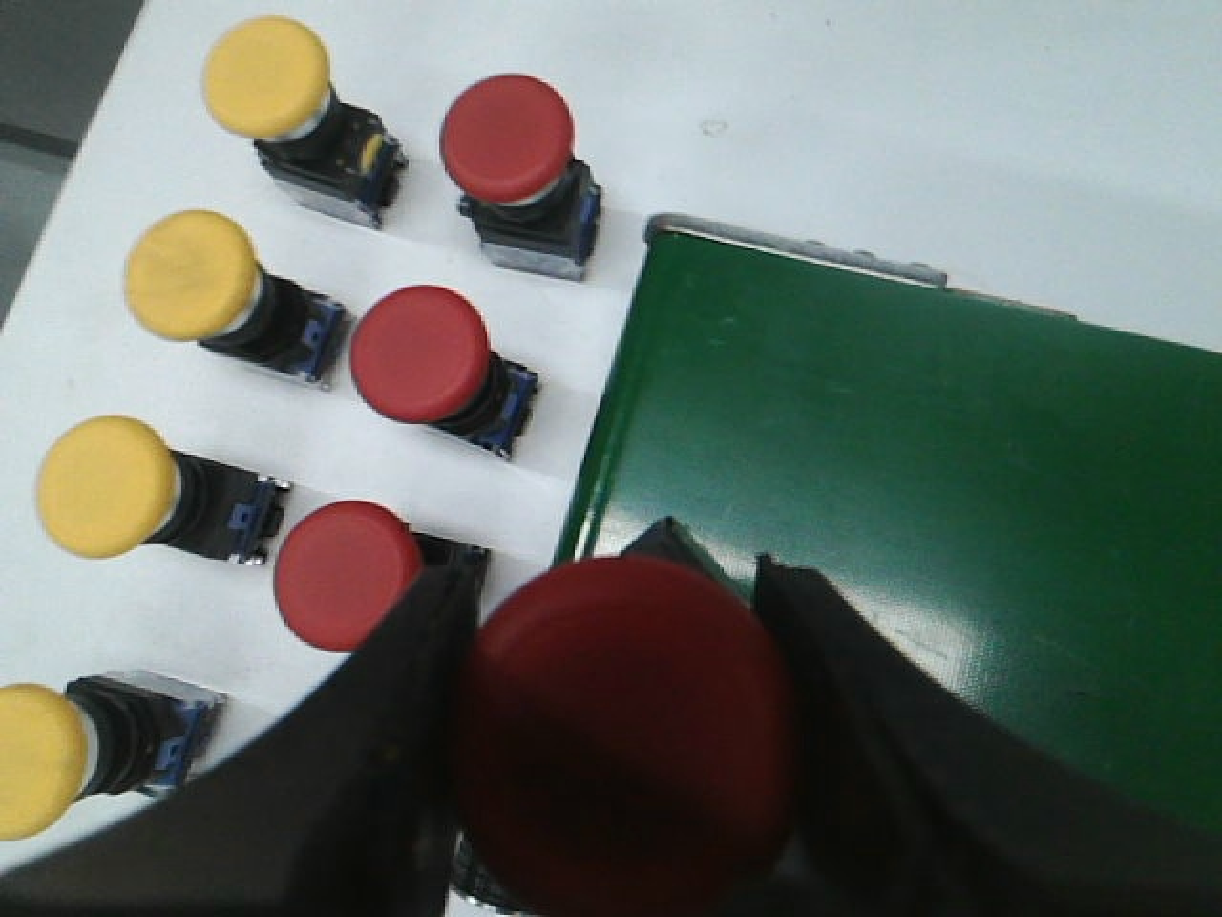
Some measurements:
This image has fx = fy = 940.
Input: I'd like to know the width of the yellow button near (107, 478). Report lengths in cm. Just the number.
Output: 3.8
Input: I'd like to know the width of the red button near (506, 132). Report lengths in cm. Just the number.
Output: 3.6
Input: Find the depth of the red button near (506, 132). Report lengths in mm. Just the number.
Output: 261
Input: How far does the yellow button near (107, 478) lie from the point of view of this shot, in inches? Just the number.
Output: 10.2
